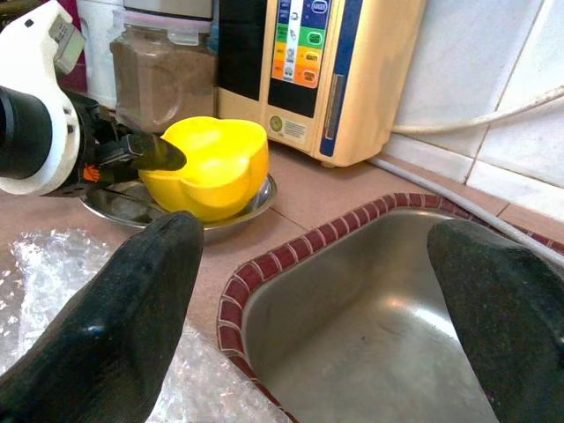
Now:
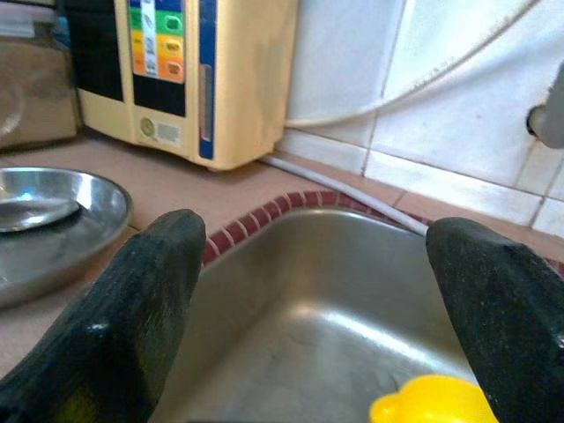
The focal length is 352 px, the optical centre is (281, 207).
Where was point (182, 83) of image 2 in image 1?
[315, 88]
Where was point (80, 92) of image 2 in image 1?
[220, 90]
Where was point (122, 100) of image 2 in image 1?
[257, 99]
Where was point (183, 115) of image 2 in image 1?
[311, 116]
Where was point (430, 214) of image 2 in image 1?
[535, 228]
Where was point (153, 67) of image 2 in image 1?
[291, 73]
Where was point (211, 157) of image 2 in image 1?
[330, 154]
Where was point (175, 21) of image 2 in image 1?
[317, 36]
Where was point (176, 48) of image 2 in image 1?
[314, 58]
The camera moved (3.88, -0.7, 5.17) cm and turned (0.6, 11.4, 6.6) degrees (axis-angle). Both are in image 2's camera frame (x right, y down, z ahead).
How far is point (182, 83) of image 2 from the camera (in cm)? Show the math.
In image 1: (315, 88)
Lens distortion: small
With the camera's turn undone = (315, 88) rotated by (-0.6, -11.4, -6.6) degrees = (231, 93)
Disparity in x = 231 − 182 = 49 px
Pixels from centre = 231 − 281 = -50 px
Depth = (focal length × move right − pixels from centre × move ahead) / disparity = (352 × 3.88 − (-50) × 5.17) / 49 = (1365.76 − (-258.5)) / 49 = 1624.26 / 49 = 33.1 cm
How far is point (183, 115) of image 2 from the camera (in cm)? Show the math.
In image 1: (311, 116)
Lens distortion: small
With the camera's turn undone = (311, 116) rotated by (-0.6, -11.4, -6.6) degrees = (230, 121)
Disparity in x = 230 − 183 = 47 px
Pixels from centre = 230 − 281 = -51 px
Depth = (focal length × move right − pixels from centre × move ahead) / disparity = (352 × 3.88 − (-51) × 5.17) / 47 = (1365.76 − (-263.67)) / 47 = 1629.43 / 47 = 34.7 cm
